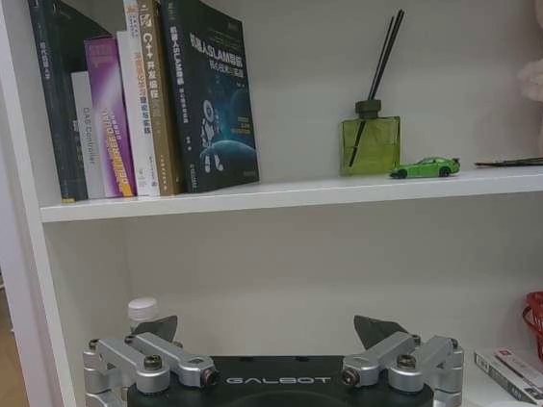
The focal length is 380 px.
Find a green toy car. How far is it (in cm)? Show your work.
Pixel: (426, 168)
Endpoints: (395, 168), (460, 166)
Span in pixels = sqrt((460 - 395)^2 + (168 - 166)^2) = 65 px
Physical span: about 7.4 cm
Distance = focal length * physical span / span in pixels = 380 * 7.4 / 65 = 43.3 cm
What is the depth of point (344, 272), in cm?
69.2
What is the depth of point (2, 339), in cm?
267.3
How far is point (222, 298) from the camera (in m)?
0.719
